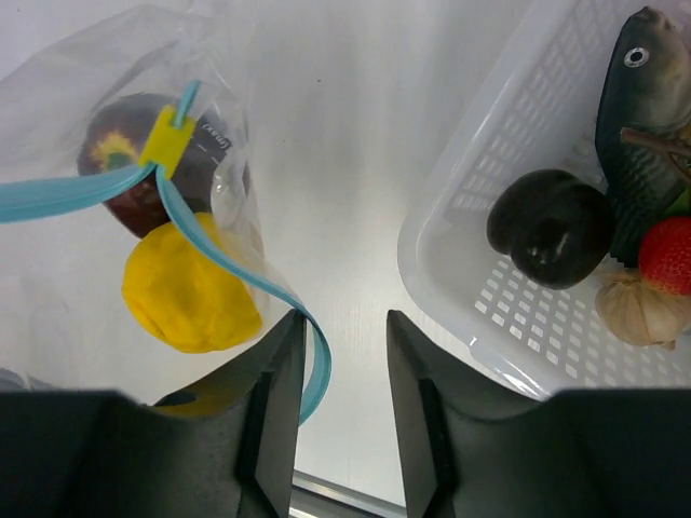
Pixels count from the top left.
**With the gripper camera fixed, should the garlic bulb at (641, 315) be shifted right or left to centre it horizontally?**
left

**In this view, are the fingertips located to the right of the toy fish at (646, 94)? Return a boolean.**
false

**In the image, does the garlic bulb at (641, 315) appear up or down from the toy fish at (646, 94)?**
down

